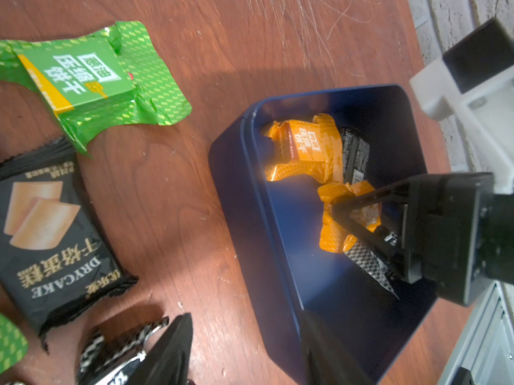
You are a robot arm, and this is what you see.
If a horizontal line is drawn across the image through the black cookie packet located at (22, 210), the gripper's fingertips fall below it.
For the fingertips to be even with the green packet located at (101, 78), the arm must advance 7 centimetres.
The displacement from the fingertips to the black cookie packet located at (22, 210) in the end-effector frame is 11 centimetres to the left, 4 centimetres up and 3 centimetres forward.
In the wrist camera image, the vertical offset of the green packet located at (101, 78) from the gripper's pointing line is 9 centimetres up.
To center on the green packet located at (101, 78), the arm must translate left.
